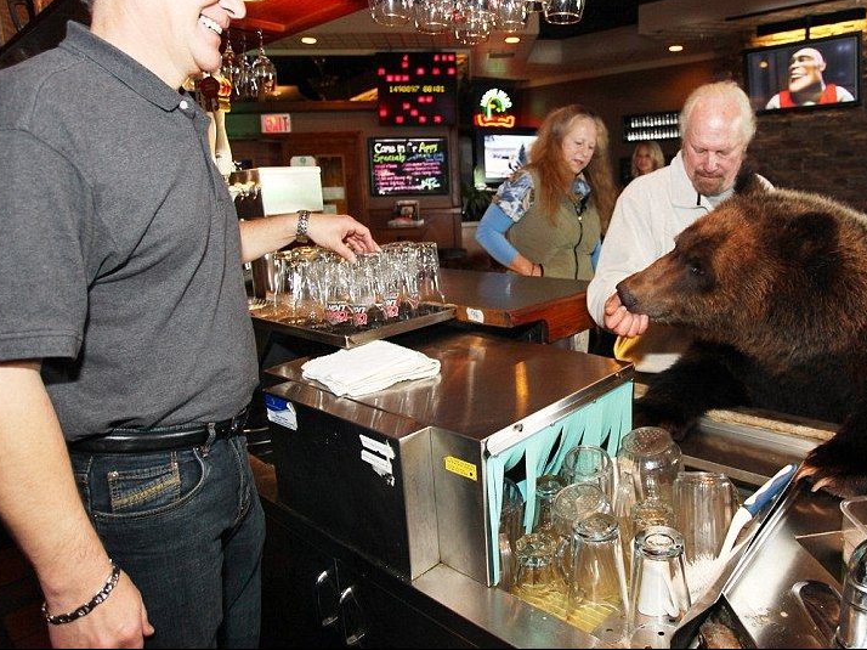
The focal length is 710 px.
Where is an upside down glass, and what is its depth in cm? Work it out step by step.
Position in the image: (596, 572)
Endpoints: (593, 629), (600, 513)
Size in the image = sqrt((600 - 593)^2 + (629 - 513)^2) = 116 px
True size ≈ 14.6 cm
Distance = focal length * true size / size in the image = 710 * 14.6 / 116 = 89.4 cm
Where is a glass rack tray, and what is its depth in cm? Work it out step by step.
Position in the image: (352, 332)
Endpoints: (250, 315), (452, 320)
Size in the image = sqrt((452 - 250)^2 + (320 - 315)^2) = 202 px
True size ≈ 38.4 cm
Distance = focal length * true size / size in the image = 710 * 38.4 / 202 = 135.0 cm
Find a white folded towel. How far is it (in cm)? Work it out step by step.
Position in the image: (369, 368)
Endpoints: (302, 374), (440, 361)
Size in the image = sqrt((440 - 302)^2 + (374 - 361)^2) = 139 px
True size ≈ 21.6 cm
Distance = focal length * true size / size in the image = 710 * 21.6 / 139 = 110.3 cm
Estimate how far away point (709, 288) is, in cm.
123.5
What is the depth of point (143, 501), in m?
0.88
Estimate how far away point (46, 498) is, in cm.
73.8
